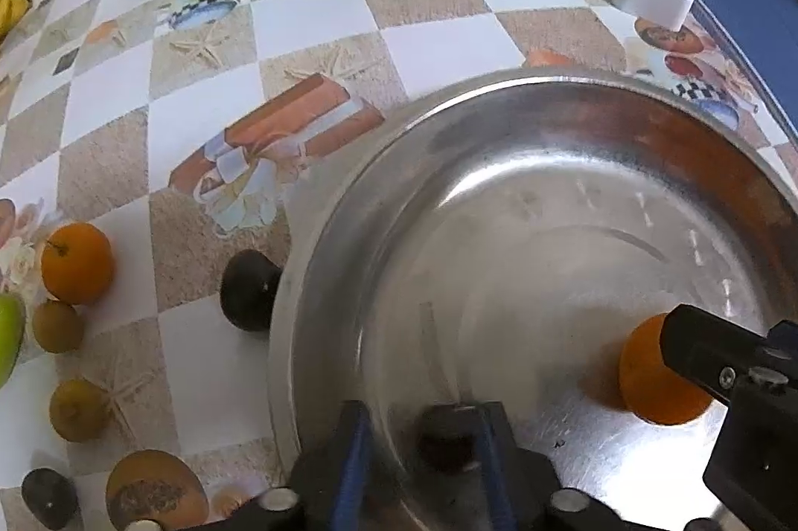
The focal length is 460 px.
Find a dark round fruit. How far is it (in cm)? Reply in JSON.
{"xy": [251, 277], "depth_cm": 15.4}
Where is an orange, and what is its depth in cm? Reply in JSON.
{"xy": [77, 257], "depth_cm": 15.4}
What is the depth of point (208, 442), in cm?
15.8
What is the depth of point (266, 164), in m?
0.192
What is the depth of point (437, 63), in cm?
20.9
